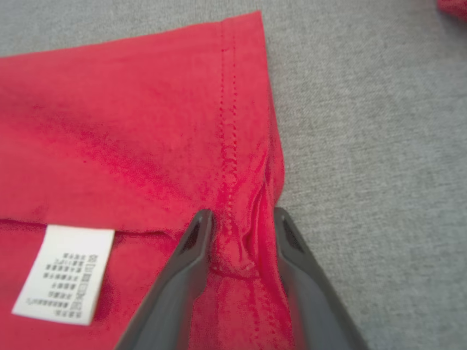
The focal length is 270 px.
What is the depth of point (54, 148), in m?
0.120
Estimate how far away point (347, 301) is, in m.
0.087
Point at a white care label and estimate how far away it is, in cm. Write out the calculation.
Pixel: (66, 271)
Endpoints: (50, 321), (75, 227)
Apparent span = √((75 - 50)² + (321 - 227)²) = 97 px
True span ≈ 3.4 cm
Distance from the camera = focal length · true span / apparent span = 270 · 3.4 / 97 = 9.5 cm
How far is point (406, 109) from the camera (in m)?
0.103
